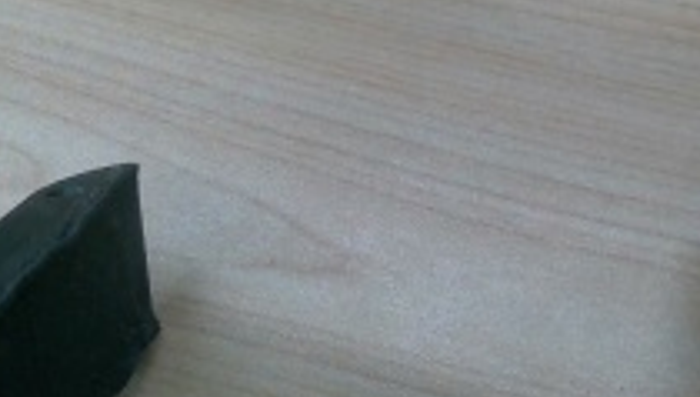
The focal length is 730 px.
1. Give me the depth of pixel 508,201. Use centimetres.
~11 centimetres
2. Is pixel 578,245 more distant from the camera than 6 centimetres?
yep
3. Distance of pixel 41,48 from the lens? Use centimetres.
~12 centimetres
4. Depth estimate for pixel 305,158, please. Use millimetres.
~113 millimetres
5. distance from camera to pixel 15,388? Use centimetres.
~6 centimetres
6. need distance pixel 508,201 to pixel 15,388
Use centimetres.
~7 centimetres
